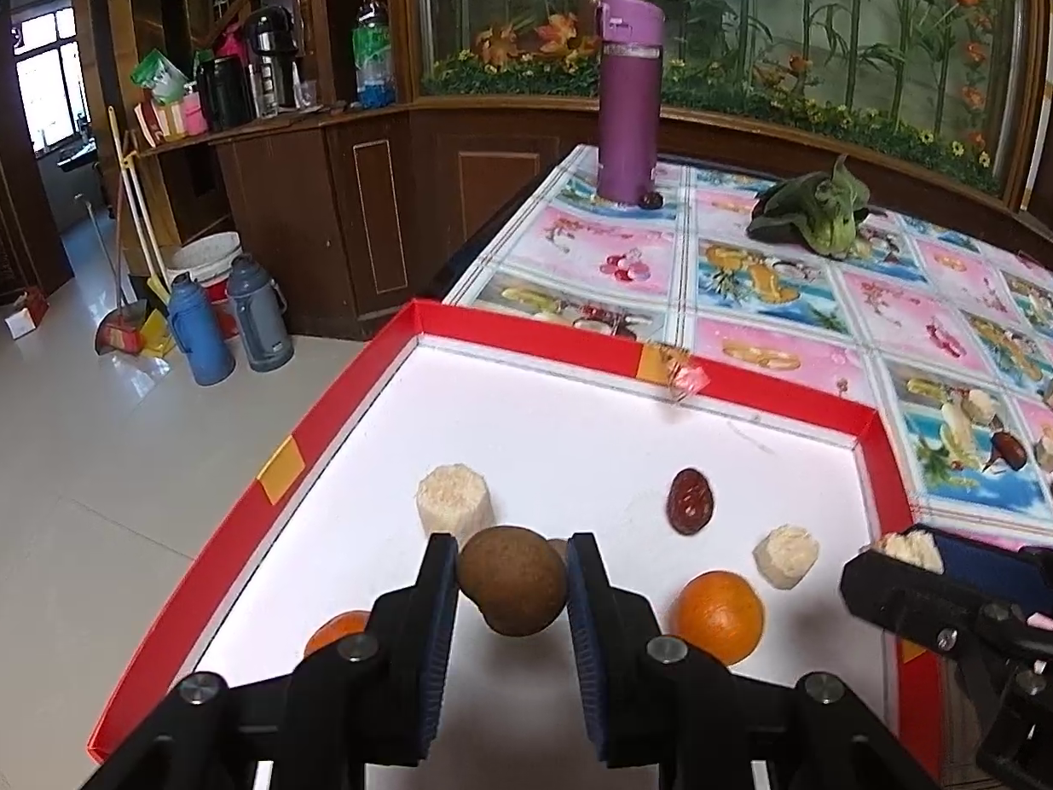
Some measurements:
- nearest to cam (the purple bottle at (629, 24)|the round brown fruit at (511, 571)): The round brown fruit
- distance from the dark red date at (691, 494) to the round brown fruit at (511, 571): 11.7 cm
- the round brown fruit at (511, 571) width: 2.0 cm
